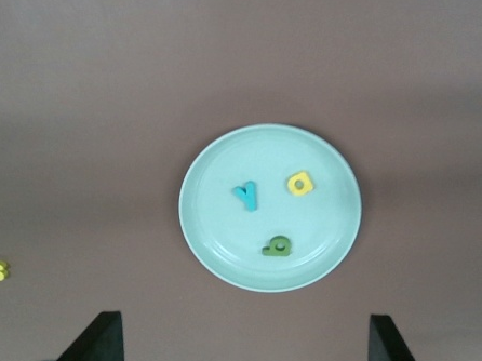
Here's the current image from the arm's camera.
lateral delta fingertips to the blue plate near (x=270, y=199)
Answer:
right by 0.6 cm
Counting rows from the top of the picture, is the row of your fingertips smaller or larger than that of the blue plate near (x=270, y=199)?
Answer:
larger
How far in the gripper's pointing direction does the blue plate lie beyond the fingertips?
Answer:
31.2 cm
